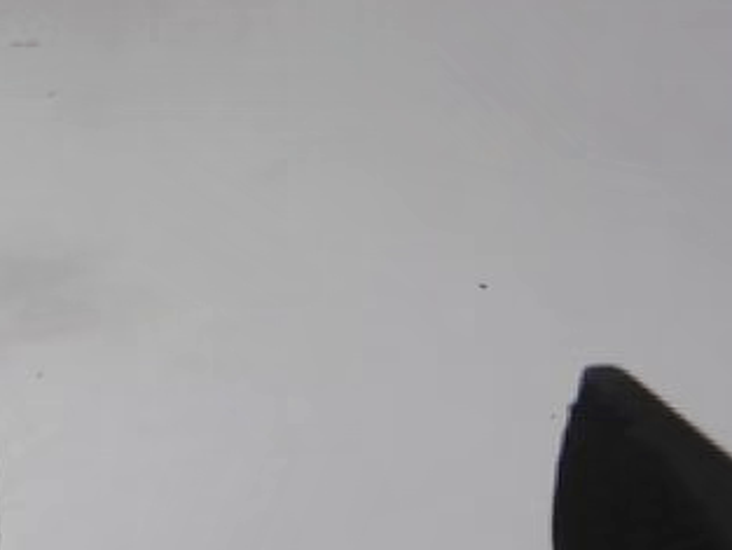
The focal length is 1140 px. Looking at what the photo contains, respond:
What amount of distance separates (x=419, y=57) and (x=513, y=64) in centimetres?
3.2

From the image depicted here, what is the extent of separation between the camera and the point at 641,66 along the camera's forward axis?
15.64 inches

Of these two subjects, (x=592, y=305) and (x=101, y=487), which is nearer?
(x=101, y=487)

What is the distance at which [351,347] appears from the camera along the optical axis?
339mm

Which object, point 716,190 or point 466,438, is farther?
point 716,190

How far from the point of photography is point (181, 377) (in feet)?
1.085

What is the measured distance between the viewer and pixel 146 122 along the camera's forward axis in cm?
37.1

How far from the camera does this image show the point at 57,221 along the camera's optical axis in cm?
35.1

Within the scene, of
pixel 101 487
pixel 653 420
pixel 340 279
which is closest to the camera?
pixel 653 420

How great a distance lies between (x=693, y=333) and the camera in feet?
1.147

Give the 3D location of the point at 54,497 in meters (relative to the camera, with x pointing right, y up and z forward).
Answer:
(-0.085, -0.060, 0.311)

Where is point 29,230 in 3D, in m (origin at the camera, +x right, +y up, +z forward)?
(-0.104, 0.014, 0.349)

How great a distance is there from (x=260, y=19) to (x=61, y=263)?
0.114 meters

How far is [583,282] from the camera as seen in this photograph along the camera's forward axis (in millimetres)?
356

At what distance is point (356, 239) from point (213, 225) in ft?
0.147

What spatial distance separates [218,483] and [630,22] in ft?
0.712

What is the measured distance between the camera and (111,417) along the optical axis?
1.060 feet

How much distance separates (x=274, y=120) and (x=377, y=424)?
0.360ft

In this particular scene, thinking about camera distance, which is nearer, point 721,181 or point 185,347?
point 185,347

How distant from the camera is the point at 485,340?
0.344 m

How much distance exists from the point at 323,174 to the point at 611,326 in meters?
0.100

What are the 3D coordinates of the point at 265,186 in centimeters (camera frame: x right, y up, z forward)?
(-3.2, 2.8, 36.4)

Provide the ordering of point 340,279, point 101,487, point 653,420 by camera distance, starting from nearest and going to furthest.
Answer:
point 653,420 < point 101,487 < point 340,279
